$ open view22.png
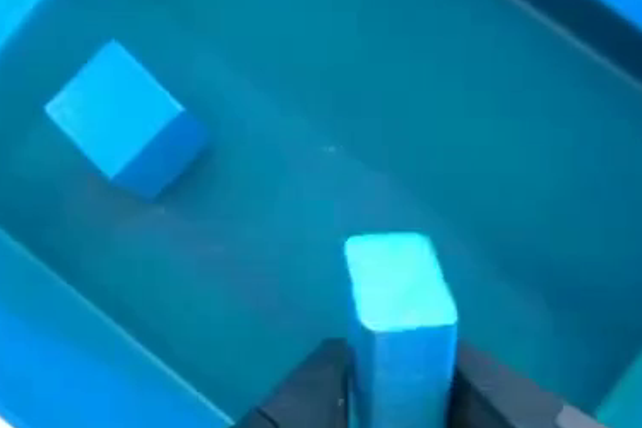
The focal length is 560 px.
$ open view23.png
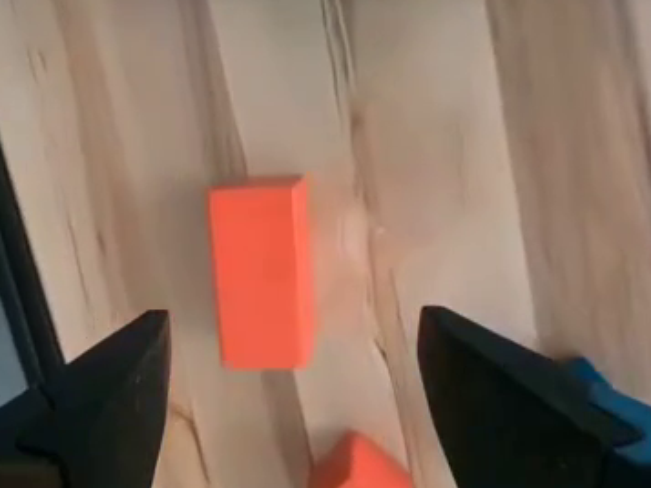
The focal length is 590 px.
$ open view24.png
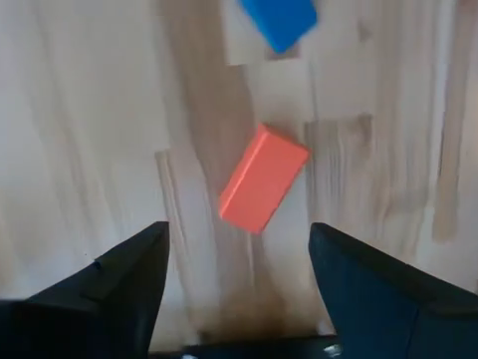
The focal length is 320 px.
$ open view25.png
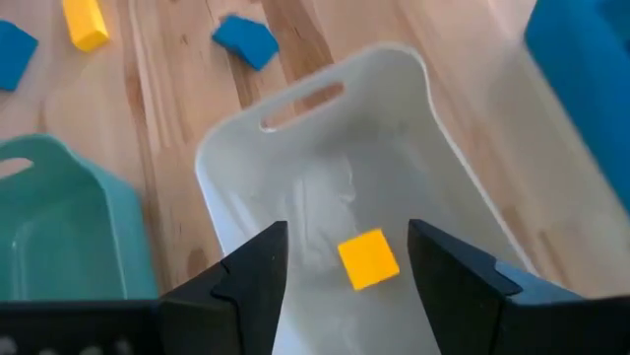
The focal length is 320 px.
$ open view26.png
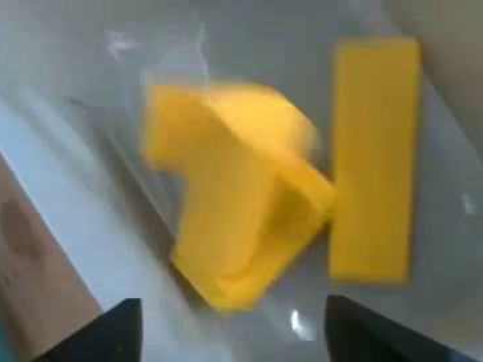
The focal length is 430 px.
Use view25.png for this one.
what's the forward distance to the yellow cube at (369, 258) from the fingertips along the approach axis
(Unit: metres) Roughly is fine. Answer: About 0.08 m
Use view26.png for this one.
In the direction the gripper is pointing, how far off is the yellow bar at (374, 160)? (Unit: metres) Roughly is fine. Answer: About 0.07 m
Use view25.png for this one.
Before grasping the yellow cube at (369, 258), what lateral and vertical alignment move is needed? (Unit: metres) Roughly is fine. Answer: Right 0.02 m, then down 0.06 m
